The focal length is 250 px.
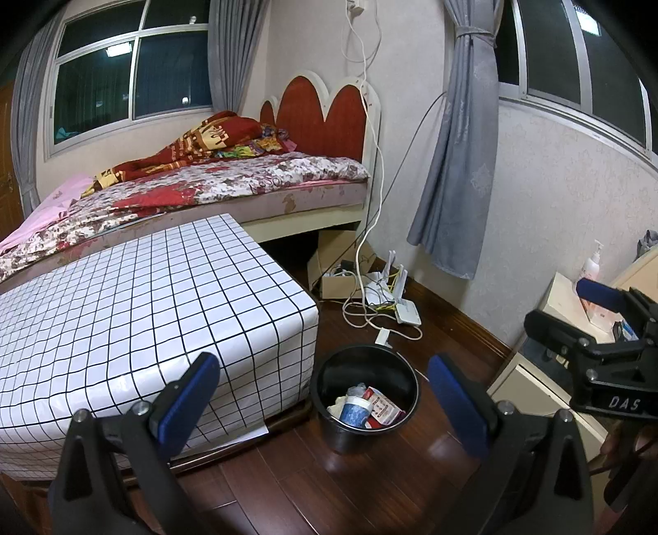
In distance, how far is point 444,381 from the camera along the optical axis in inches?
3.59

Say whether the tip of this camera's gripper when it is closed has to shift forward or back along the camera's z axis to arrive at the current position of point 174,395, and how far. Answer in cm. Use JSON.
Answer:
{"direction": "back", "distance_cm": 5.6}

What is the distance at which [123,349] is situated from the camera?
287 mm

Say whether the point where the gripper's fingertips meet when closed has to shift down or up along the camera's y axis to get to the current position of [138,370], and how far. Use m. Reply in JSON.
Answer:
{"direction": "down", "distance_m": 0.088}

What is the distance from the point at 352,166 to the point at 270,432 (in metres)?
1.06

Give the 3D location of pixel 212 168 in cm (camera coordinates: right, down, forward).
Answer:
(-54.7, -56.7, 109.5)

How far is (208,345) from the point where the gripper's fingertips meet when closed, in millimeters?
249

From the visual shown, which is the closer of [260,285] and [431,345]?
[260,285]

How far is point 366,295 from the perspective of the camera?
1118 millimetres

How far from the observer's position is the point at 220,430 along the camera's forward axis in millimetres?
416

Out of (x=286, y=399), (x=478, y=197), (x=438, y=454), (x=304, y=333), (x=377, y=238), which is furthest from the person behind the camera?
(x=377, y=238)

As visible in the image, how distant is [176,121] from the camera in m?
1.55

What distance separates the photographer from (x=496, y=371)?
779mm

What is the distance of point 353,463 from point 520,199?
97.1 centimetres

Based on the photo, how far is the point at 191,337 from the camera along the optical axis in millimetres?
326

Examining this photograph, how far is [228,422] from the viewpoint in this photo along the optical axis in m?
0.42

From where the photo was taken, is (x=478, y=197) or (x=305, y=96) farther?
(x=305, y=96)

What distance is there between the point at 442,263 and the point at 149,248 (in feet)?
2.97

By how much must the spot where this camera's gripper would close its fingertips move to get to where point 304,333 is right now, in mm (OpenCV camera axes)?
(-27, 52, 275)

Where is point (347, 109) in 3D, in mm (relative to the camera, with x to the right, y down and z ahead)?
(136, -872, 1063)

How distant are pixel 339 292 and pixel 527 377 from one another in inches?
31.73

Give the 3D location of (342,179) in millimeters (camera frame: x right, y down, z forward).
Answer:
(97, -452, 1058)

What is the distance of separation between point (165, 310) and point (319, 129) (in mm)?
1335

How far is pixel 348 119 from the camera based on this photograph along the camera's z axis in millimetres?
1083

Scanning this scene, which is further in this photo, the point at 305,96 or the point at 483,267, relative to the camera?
the point at 305,96

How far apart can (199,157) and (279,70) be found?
1052 millimetres

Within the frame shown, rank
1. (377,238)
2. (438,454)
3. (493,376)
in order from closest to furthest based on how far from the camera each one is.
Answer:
1. (438,454)
2. (493,376)
3. (377,238)
